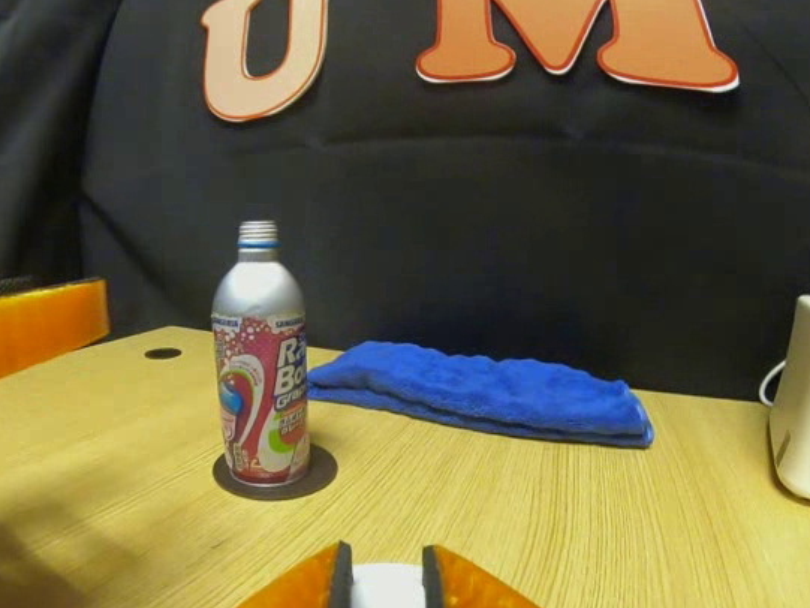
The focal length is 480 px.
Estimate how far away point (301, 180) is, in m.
0.621
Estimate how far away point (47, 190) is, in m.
0.712
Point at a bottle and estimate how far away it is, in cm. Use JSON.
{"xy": [261, 298], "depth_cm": 27.0}
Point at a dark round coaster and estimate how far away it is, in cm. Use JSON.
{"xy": [321, 473], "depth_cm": 34.0}
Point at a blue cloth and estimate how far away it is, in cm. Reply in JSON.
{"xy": [533, 399], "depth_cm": 43.5}
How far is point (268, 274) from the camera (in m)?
0.275
